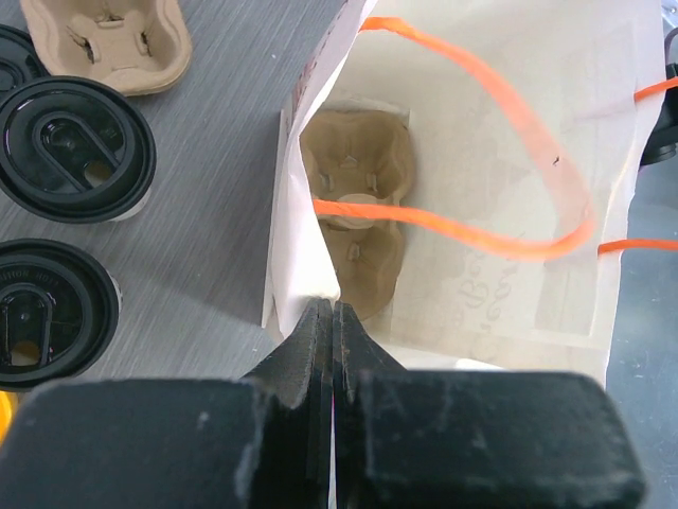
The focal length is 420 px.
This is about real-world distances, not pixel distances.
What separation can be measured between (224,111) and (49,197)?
0.626 feet

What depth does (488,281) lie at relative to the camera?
263 mm

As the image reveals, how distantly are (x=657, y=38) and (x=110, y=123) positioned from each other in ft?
0.938

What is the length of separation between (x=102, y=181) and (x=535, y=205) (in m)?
0.255

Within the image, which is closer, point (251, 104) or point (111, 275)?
point (111, 275)

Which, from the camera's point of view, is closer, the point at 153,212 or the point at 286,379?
the point at 286,379

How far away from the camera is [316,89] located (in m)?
0.146

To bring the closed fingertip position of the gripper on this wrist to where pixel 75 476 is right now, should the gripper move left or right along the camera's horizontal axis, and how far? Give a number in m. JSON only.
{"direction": "left", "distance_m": 0.016}

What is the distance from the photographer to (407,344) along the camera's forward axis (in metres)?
0.339

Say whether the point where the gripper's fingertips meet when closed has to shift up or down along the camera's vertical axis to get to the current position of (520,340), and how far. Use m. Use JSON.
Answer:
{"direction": "down", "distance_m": 0.027}

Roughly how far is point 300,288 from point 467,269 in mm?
174

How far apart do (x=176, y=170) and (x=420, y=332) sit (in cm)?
25.2

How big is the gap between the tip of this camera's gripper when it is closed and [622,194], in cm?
14.2

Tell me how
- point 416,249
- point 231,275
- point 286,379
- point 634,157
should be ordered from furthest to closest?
point 231,275 > point 416,249 > point 634,157 > point 286,379

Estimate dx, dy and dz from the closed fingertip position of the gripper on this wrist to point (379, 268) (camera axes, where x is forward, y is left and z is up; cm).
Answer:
(22.3, -3.9, 0.7)

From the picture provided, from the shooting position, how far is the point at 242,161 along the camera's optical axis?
0.387 metres

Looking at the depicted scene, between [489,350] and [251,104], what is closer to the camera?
[489,350]

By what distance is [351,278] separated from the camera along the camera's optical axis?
0.395 meters

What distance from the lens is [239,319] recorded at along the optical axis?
1.255ft

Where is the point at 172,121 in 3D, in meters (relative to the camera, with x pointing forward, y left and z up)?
(0.369, 0.150, 0.121)

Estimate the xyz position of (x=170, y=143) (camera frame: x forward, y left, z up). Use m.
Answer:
(0.367, 0.151, 0.100)

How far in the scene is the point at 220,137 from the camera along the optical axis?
1.252 ft

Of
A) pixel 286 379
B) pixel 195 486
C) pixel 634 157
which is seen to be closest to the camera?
pixel 195 486

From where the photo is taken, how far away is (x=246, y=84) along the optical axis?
0.391m

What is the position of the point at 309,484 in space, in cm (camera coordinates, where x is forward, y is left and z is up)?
(6.7, 0.5, -3.7)

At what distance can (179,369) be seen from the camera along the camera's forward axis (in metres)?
0.365

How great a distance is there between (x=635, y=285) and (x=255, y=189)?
0.500 m
